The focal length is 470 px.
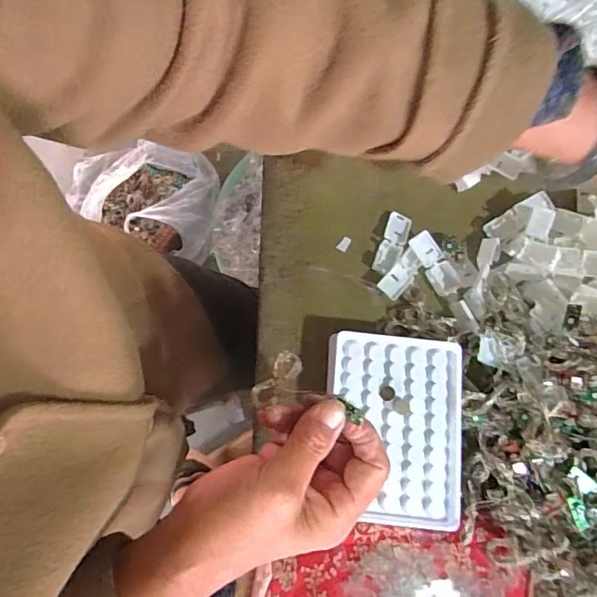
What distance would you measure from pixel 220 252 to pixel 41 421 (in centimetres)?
71.4

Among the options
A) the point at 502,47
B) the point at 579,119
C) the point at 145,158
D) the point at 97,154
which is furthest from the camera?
the point at 97,154

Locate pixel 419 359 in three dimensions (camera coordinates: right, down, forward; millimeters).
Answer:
(91, 45, 363)

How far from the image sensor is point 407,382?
1.179 ft

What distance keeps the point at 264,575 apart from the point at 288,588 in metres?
0.021

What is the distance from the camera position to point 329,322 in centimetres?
39.3

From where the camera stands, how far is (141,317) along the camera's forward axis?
0.427 metres

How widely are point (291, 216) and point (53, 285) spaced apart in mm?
241

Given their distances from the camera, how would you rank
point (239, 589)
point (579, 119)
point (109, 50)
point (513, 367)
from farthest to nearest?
point (513, 367)
point (239, 589)
point (579, 119)
point (109, 50)

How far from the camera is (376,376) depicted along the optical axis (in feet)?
1.174

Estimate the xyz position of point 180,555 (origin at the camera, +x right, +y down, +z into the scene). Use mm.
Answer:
(-62, 133, 247)

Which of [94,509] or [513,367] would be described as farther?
[513,367]

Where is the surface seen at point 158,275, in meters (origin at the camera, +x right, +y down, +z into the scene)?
(-0.159, -0.026, 0.519)

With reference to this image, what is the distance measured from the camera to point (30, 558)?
0.198 m

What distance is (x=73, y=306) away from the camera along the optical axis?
0.213m

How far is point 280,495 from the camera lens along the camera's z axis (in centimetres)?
24.6

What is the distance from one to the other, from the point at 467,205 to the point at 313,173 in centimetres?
13.8

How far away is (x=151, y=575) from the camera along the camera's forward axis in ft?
0.809

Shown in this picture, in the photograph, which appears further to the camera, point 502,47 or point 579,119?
point 579,119

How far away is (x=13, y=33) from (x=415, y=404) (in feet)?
1.064

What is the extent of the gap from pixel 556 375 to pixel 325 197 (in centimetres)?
22.6

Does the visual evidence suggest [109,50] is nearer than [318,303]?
Yes

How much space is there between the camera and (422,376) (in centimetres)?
36.2
